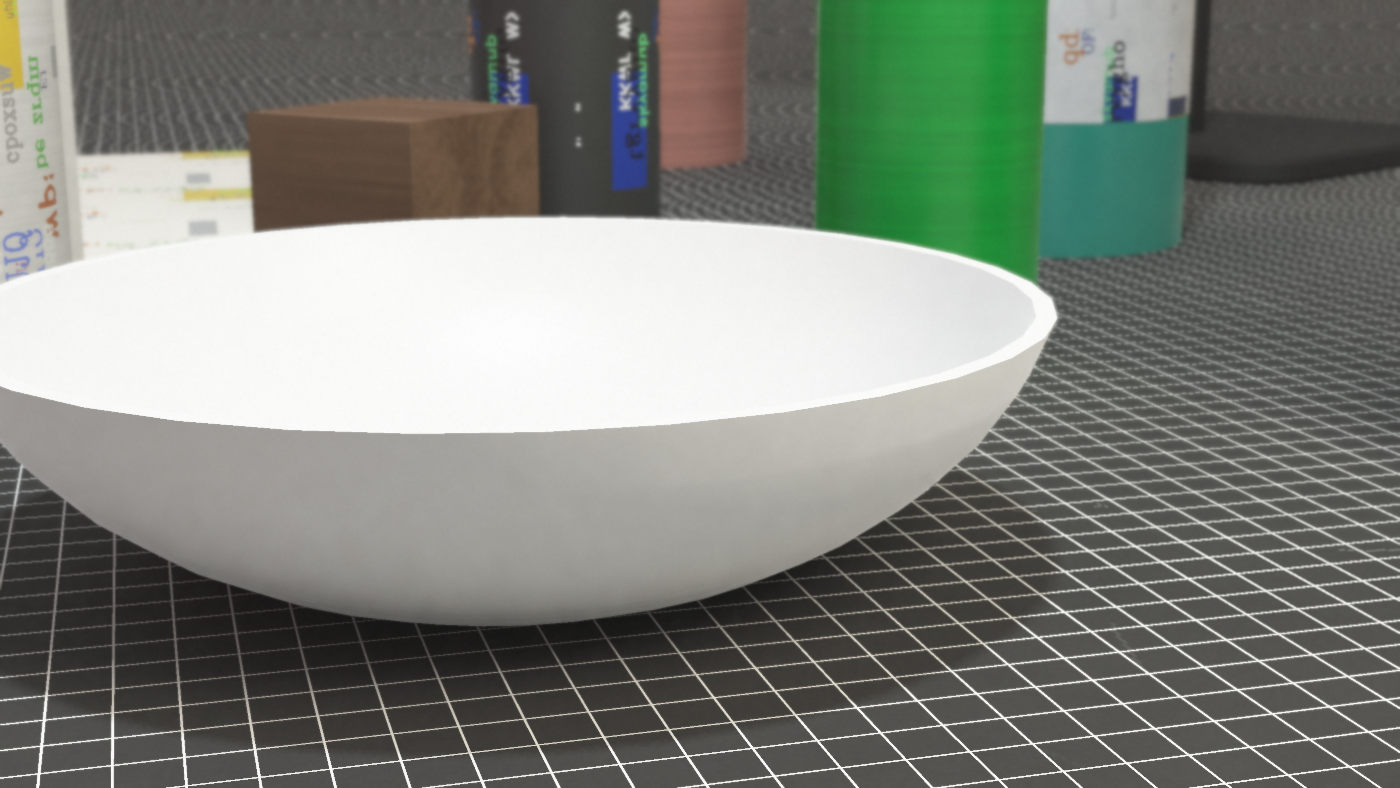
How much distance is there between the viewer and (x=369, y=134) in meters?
0.465

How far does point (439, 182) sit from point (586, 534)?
25.0 centimetres

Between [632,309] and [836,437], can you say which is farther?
[632,309]

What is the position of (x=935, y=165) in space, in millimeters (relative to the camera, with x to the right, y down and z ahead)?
(51, -50, 426)

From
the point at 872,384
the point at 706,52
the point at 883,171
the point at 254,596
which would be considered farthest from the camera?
the point at 706,52

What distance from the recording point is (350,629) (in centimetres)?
27.6

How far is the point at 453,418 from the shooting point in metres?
0.360

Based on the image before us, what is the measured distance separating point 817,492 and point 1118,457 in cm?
13.5

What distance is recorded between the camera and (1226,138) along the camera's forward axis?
81.1cm

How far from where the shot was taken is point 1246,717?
24.5 centimetres

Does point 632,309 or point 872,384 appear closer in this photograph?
point 872,384

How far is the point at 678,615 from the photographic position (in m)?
0.281

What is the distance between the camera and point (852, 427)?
24.0 cm

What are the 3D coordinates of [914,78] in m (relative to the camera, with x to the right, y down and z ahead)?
(0.047, -0.068, 0.423)

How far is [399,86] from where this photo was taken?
1199mm

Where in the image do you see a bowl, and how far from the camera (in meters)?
(507, 363), 0.371 meters

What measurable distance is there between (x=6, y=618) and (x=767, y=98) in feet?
2.850
